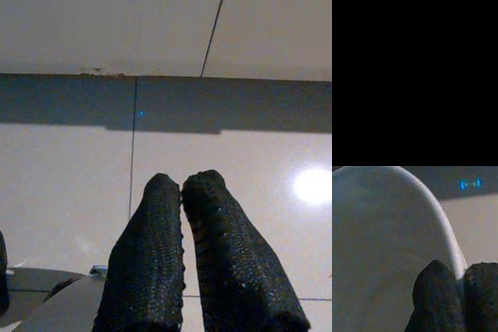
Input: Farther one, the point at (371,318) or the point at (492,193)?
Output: point at (492,193)
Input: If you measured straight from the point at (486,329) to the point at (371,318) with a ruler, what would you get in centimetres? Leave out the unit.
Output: 13.4
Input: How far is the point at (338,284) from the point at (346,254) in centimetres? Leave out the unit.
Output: 2.1
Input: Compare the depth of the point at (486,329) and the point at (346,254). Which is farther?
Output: point at (346,254)
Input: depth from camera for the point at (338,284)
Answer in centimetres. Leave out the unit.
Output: 20.3
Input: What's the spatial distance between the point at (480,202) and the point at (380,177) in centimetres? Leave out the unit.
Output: 52.8
